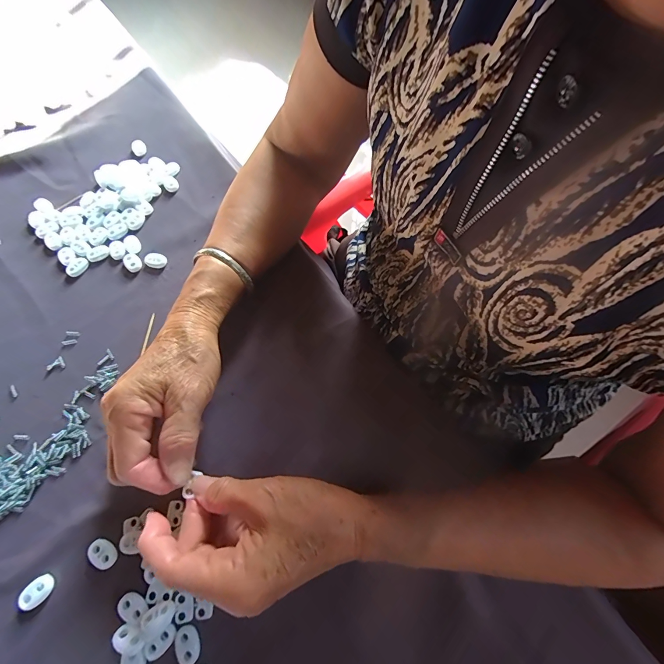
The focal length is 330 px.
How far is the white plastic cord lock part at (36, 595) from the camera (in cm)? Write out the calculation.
Edges: (19, 610), (53, 576)
Physical size: about 3.5 cm
Apparent size = sqrt((53 - 19)^2 + (610 - 576)^2) = 48 px
Depth = focal length * physical size / apparent size = 330 * 3.5 / 48 = 24.1 cm
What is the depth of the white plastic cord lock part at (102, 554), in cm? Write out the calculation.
Edges: (102, 538), (102, 570)
Physical size: about 2.4 cm
Apparent size = 570 - 538 = 32 px
Depth = focal length * physical size / apparent size = 330 * 2.4 / 32 = 24.8 cm
